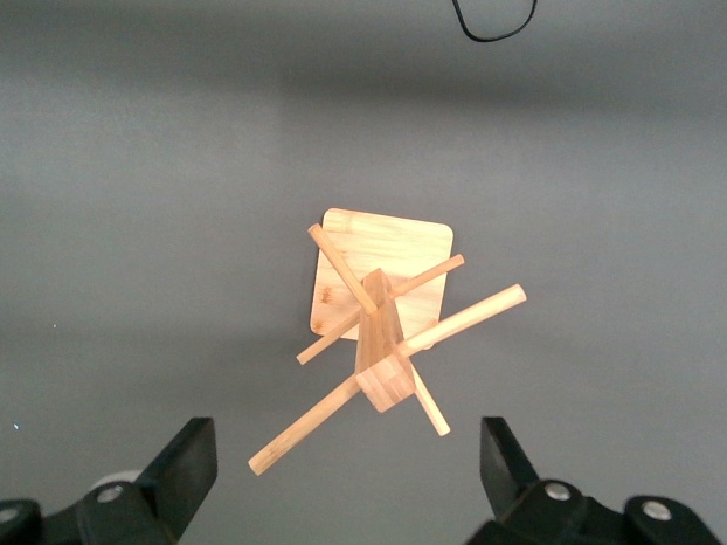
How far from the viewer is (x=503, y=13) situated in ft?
1.793

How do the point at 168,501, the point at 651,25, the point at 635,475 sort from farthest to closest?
the point at 635,475 → the point at 651,25 → the point at 168,501

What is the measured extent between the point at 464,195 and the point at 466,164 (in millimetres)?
39

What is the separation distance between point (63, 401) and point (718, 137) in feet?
3.020

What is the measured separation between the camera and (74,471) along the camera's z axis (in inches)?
24.34

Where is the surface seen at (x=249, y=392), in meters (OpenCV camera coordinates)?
(-0.152, 0.160, 0.605)

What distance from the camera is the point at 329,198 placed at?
1.884 feet

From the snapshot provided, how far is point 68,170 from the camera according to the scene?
0.570m

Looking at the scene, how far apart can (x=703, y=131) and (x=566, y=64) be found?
0.195 meters

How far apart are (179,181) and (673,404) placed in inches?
28.36

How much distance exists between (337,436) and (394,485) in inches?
4.21

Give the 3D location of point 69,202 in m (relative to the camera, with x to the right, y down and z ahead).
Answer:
(-0.374, -0.089, 0.575)

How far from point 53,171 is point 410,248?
0.463m

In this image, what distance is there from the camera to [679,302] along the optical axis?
23.21 inches

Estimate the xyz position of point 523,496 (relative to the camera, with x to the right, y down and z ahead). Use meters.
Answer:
(0.039, 0.055, 0.109)

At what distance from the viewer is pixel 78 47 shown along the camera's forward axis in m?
0.553

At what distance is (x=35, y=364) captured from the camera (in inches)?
23.63

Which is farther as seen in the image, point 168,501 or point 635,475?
point 635,475

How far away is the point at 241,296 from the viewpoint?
23.21 inches

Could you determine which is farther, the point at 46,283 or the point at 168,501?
the point at 46,283

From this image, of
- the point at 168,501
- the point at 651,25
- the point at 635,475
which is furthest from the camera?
the point at 635,475

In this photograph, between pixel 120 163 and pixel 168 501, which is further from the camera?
pixel 120 163

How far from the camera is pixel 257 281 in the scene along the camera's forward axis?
58.7cm
